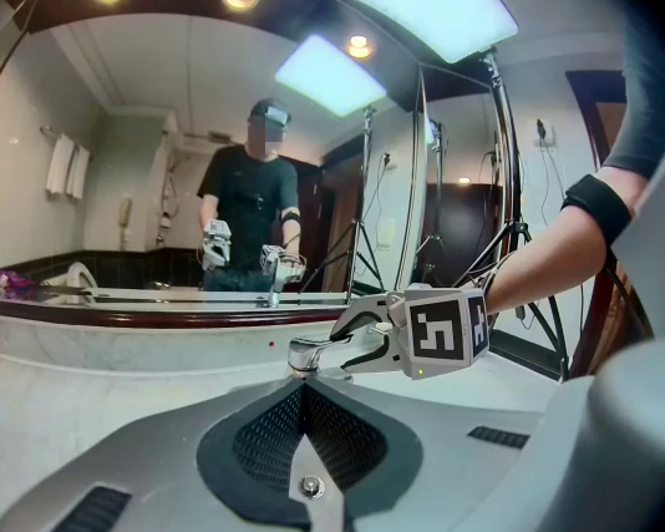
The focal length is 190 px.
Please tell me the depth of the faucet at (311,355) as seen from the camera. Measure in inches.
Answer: 11.4
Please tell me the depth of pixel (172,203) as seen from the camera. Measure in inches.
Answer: 54.4
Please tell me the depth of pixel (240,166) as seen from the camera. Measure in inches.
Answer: 32.5
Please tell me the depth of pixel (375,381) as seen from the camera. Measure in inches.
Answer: 15.0
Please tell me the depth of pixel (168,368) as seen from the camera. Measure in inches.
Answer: 9.5
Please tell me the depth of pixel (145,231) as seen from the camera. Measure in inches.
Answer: 41.8
